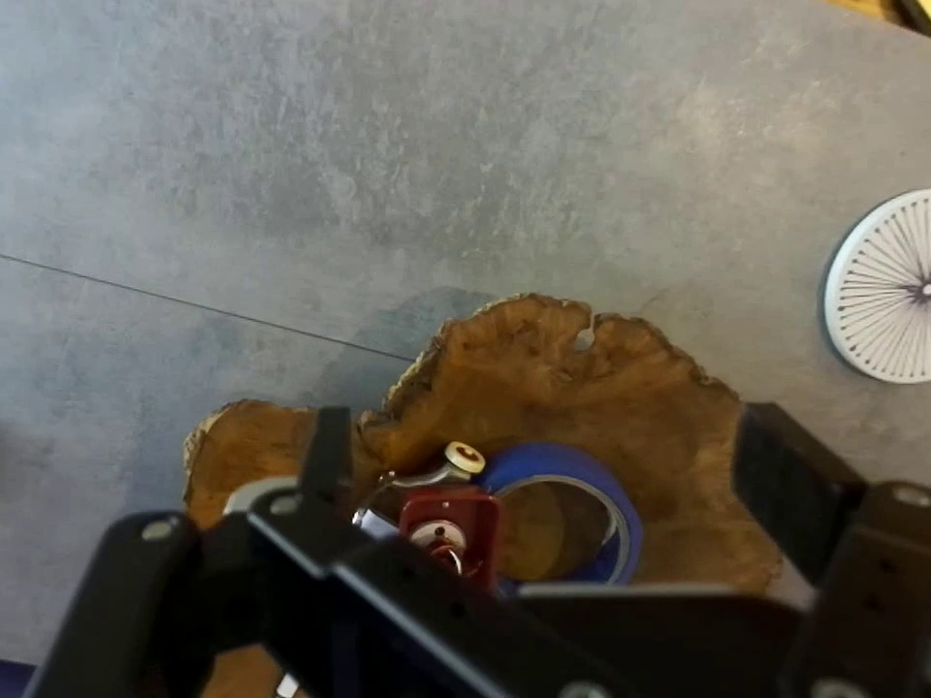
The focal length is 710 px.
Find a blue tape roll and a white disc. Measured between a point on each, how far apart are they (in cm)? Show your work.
Blue tape roll: at (534, 461), depth ≈ 35.3 cm
White disc: at (922, 282), depth ≈ 37.3 cm
Gap in the image plane ≈ 22.6 cm
Depth gap = 37.3 - 35.3 = 2.0 cm
Straight-line distance = √(gap in the image plane² + depth gap²) = √(22.6² + 2.0²) = 22.7 cm
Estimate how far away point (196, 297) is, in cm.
35.1
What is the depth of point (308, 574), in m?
0.098
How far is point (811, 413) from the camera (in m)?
0.393
